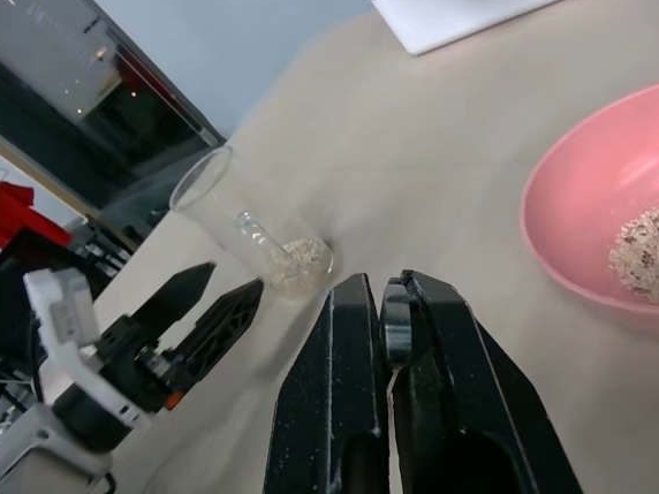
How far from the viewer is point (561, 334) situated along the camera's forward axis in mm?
211

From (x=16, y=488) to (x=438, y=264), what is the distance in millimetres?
261

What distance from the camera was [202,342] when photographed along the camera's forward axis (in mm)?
275

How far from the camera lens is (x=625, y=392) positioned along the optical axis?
18.0 centimetres

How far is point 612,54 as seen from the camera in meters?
0.32

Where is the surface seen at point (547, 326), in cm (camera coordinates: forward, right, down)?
(21.8, 10.6, 3.9)

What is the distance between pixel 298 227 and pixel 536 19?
0.29 meters

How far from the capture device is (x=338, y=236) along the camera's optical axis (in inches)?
14.90

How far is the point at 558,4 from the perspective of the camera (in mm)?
405

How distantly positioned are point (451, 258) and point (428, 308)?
0.22m

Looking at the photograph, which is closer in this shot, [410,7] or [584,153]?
[584,153]

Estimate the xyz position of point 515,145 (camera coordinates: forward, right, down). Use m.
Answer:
(0.317, 0.131, -0.071)

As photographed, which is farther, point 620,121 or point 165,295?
point 165,295

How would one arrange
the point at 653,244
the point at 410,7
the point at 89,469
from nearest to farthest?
the point at 653,244 → the point at 89,469 → the point at 410,7

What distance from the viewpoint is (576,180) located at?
22.2 cm

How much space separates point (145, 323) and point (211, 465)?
0.339 ft

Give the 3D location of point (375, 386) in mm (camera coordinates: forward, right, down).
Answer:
(62, 6, 19)

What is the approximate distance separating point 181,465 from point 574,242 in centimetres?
28.5

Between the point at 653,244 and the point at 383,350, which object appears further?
the point at 653,244

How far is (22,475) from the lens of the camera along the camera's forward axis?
234mm

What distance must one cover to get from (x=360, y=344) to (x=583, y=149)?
0.21 m

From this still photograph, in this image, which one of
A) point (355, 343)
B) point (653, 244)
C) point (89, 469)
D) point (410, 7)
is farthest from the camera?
point (410, 7)

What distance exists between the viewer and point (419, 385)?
64mm
